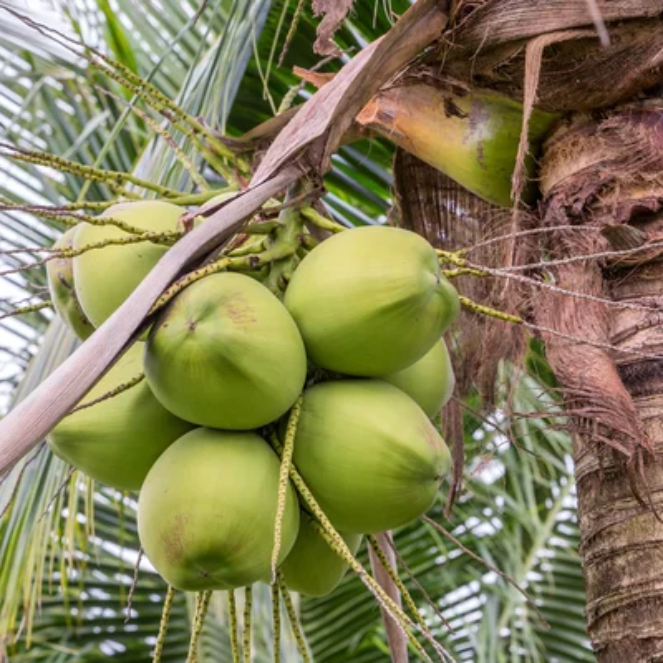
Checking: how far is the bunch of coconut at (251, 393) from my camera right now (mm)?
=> Approx. 2089 mm
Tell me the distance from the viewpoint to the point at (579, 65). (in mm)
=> Approx. 2466 mm
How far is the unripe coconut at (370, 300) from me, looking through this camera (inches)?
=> Approx. 83.4 in
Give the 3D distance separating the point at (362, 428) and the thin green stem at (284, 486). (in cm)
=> Approx. 14.6 cm
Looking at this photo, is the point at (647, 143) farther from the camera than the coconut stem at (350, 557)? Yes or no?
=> Yes
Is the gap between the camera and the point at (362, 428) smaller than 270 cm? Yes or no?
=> Yes
